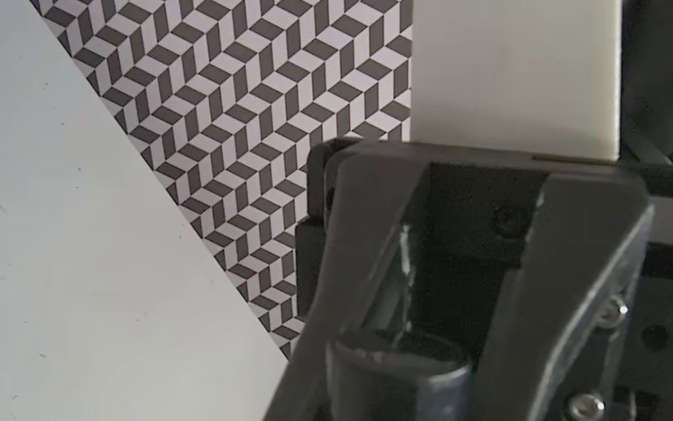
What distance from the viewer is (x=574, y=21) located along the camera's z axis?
12.2 cm

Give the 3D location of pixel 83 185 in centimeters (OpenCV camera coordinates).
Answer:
(-25.5, -1.8, 58.3)

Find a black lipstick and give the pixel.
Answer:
[393, 417]

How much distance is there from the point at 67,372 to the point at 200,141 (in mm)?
339

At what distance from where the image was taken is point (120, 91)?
0.71m

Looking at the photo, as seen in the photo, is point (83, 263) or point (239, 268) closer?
point (83, 263)

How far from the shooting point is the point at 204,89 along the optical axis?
69.5cm

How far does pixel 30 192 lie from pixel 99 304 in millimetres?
111

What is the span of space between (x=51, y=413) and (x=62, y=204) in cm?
20.0

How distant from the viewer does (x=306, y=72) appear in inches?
26.53

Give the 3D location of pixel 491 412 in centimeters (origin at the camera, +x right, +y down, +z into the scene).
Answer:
(2.3, 2.8, 8.1)

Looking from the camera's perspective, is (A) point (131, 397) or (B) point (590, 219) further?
(A) point (131, 397)

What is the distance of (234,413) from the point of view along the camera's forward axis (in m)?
0.59

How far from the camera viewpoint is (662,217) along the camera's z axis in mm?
130

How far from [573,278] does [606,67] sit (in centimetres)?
4.9

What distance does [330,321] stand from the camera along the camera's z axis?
9.6cm

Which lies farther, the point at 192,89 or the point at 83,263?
the point at 192,89

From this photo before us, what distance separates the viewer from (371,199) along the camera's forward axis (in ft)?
0.39
